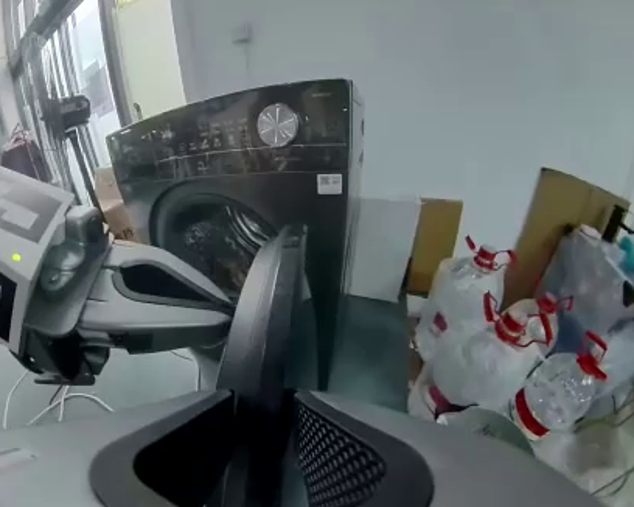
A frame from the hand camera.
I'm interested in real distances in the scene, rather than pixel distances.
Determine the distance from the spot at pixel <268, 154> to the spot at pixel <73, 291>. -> Approx. 337 mm.
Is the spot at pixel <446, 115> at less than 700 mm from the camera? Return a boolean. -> False
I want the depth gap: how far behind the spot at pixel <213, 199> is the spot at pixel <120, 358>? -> Approx. 278 mm.
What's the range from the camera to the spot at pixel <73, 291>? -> Approx. 85 mm.
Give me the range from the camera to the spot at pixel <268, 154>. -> Approx. 364 mm.
